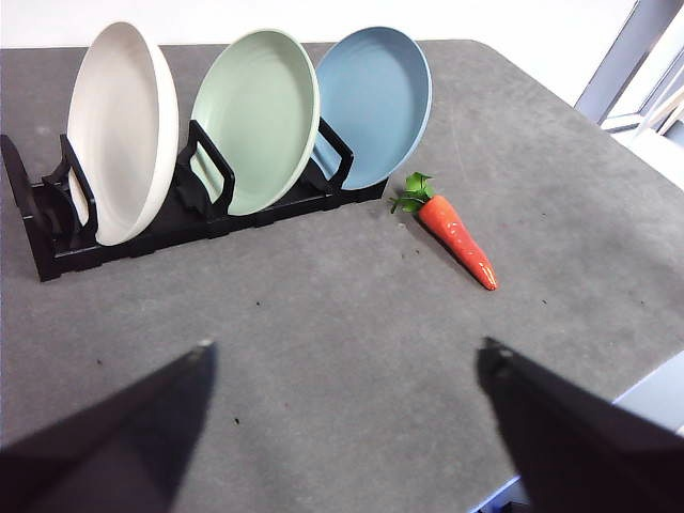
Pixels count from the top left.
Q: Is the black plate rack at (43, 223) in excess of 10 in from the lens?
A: yes
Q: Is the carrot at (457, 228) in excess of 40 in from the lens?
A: no
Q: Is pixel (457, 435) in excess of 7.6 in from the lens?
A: yes
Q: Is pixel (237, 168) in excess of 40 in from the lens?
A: no
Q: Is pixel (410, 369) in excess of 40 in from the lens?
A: no
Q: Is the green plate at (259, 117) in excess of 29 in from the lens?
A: no
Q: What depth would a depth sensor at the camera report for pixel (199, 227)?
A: 19.9 in
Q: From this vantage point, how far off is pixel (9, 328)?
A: 15.8 in
